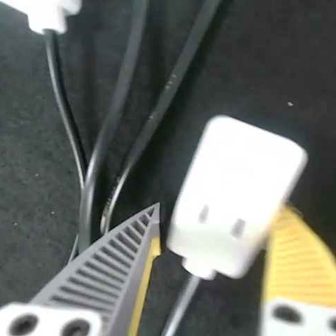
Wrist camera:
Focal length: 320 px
Which of the white outlet socket at (237,187) and the spot at (38,127) is at the front, depth-wise?
(A) the spot at (38,127)
(B) the white outlet socket at (237,187)
=> (B) the white outlet socket at (237,187)
hey which is further back, the spot at (10,312) or the spot at (42,166)
(A) the spot at (10,312)
(B) the spot at (42,166)
=> (B) the spot at (42,166)
between the spot at (55,312) and the spot at (59,54) which is further from camera
(A) the spot at (59,54)
(B) the spot at (55,312)
=> (A) the spot at (59,54)
depth of the spot at (34,55)
(A) 33 millimeters
(B) 249 millimeters
(C) 127 millimeters
(D) 65 millimeters
=> (C) 127 millimeters
Report the depth value at the spot at (16,81).
(A) 62 millimeters
(B) 130 millimeters
=> (B) 130 millimeters
